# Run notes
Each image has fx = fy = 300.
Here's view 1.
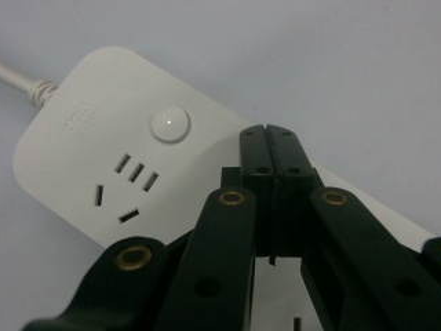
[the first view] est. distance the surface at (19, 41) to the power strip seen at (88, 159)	0.097 metres
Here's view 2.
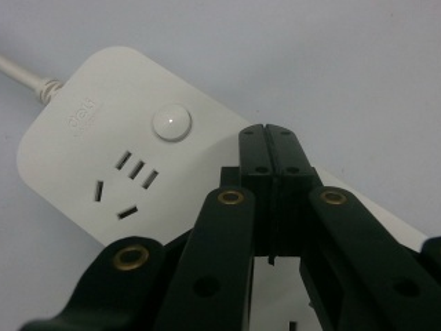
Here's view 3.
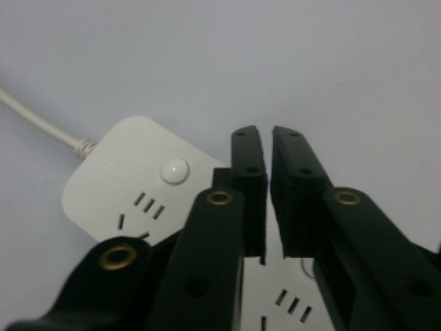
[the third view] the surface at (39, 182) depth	0.203 metres
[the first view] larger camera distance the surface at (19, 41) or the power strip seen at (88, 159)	The surface at (19, 41)
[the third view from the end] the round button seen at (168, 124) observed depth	0.115 metres
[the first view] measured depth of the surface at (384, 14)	0.150 metres
